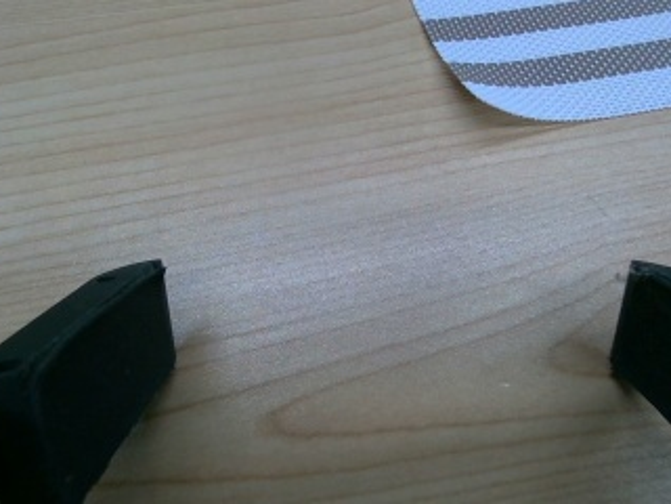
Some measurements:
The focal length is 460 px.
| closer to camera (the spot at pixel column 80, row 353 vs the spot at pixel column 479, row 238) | The spot at pixel column 80, row 353. |
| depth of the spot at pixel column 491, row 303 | 10.1cm. |
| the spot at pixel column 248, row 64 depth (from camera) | 13.6cm. |
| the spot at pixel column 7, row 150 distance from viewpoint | 12.3cm. |
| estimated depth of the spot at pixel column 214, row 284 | 10.5cm. |
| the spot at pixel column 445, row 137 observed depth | 12.2cm. |
